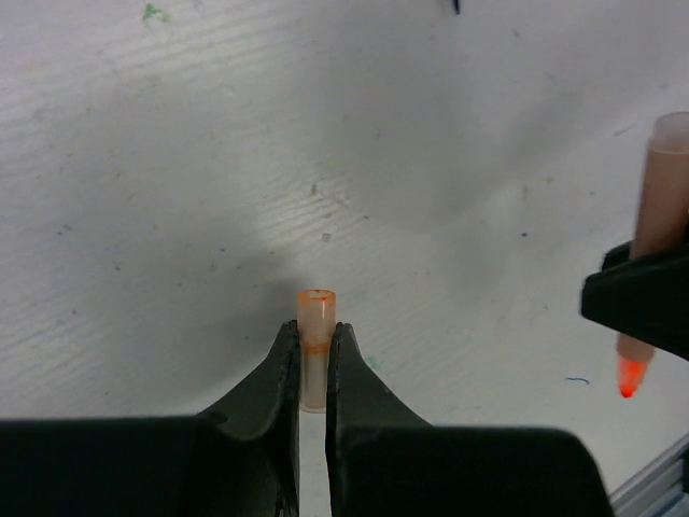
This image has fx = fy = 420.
Tell me the depth offset from pixel 483,487 to the pale-orange pen cap seen at 317,305. That's about 10.0 cm.
Can you tell how far pixel 137,393 is from the camera? Roughly 14.7 cm from the viewpoint.
When you look at this photo, can you tell me which of the two, pixel 580,282 or pixel 531,107, is positioned farther away from the camera that took it? It would be pixel 580,282.
Estimate how far the pale-orange pen cap seen at 317,305 lies from pixel 580,282 in the physical scene. About 16.6 cm apart.
Please verify whether the lens is less than 9 cm from pixel 559,170. no
How far are pixel 531,107 and pixel 72,129 from each other? Just about 17.0 cm.
what's the real distance pixel 483,487 to pixel 137,393 Straight line: 14.8 cm.
